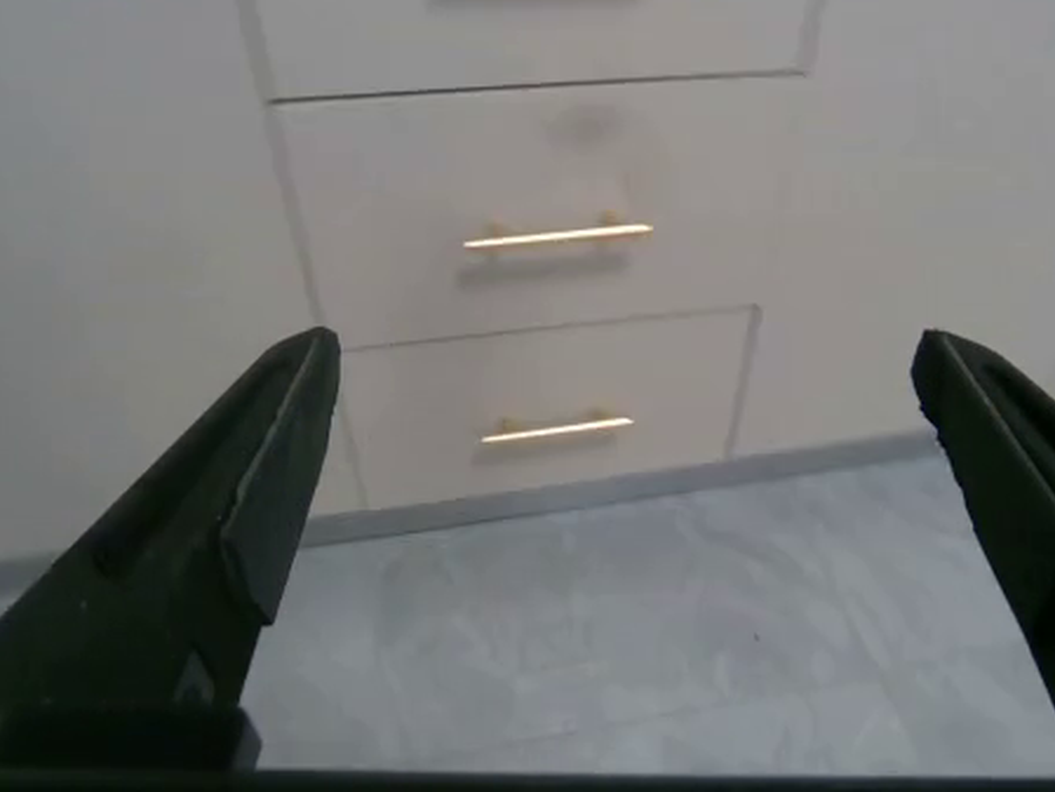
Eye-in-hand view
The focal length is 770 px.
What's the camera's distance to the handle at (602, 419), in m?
Its depth is about 0.861 m.
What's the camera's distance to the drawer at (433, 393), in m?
Its depth is about 0.774 m.
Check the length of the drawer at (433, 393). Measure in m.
Approximately 0.420 m.
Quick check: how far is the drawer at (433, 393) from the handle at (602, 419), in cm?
19.6 cm
